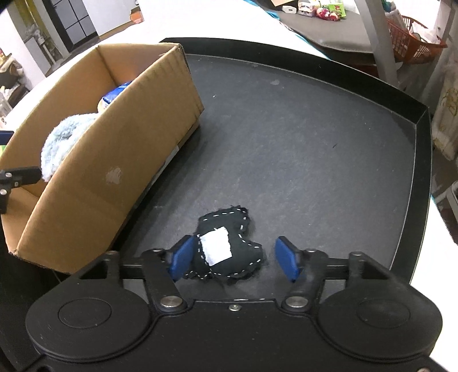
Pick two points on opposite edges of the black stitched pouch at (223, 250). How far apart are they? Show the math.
Actual size ≈ 4.5 cm
Edge pixels: (223, 209), (223, 277)
Size in the image = 277 − 209 = 68 px
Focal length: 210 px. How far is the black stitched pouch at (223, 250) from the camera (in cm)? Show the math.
Distance from the camera = focal length × actual size / size in the image = 210 × 4.5 / 68 = 13.9 cm
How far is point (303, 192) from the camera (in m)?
0.173
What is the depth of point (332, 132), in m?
0.193
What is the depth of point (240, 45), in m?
0.244
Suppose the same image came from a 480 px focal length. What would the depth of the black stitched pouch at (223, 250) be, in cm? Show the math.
Distance from the camera = focal length × actual size / size in the image = 480 × 4.5 / 68 = 31.8 cm
